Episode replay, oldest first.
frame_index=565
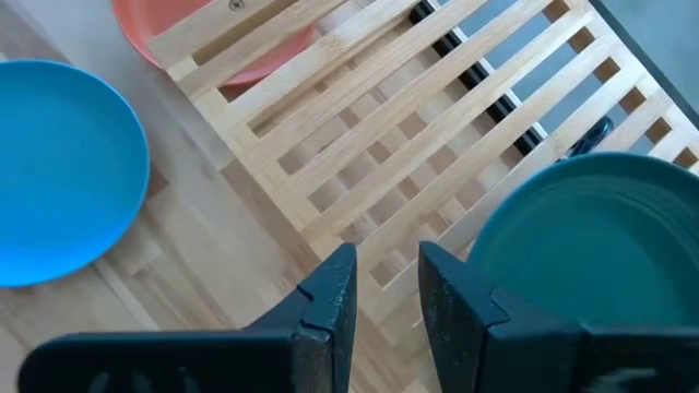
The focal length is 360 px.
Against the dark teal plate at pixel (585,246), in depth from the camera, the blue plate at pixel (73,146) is farther.
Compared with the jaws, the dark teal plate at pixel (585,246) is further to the right in the image.
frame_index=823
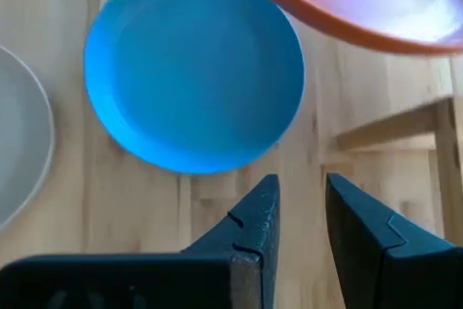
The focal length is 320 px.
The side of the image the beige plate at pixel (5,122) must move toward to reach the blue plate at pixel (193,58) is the right.
